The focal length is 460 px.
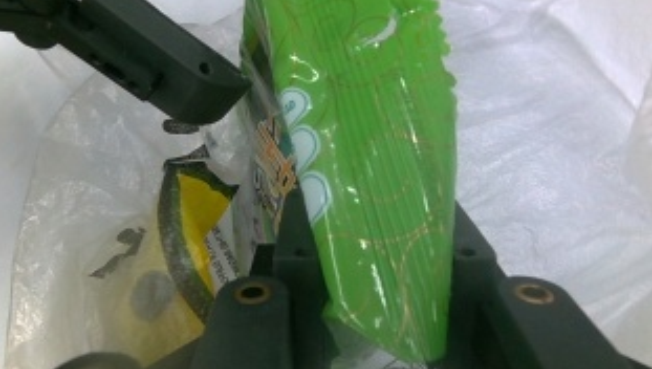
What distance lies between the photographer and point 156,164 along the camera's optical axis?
9.33 inches

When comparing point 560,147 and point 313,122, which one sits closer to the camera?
point 313,122

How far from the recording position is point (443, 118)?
8.2 centimetres

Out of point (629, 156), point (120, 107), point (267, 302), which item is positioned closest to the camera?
point (267, 302)

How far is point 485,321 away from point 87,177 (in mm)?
231

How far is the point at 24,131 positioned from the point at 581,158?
0.297m

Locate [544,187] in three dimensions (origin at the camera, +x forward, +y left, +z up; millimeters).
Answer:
(199, -95, -1)

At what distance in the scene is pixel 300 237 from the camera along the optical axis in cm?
8.1

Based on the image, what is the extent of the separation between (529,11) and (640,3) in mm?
56

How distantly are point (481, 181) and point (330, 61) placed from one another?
0.141 meters

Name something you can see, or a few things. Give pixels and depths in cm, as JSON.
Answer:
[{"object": "green packet", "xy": [363, 152], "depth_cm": 7.8}]

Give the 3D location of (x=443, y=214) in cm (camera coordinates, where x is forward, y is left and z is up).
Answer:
(7.7, -2.0, -0.5)

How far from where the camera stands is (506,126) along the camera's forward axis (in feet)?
0.706

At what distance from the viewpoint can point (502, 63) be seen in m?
0.231

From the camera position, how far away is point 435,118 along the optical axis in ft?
0.268

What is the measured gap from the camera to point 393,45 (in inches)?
3.36

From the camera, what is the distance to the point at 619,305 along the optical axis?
175mm

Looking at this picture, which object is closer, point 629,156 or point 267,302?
point 267,302
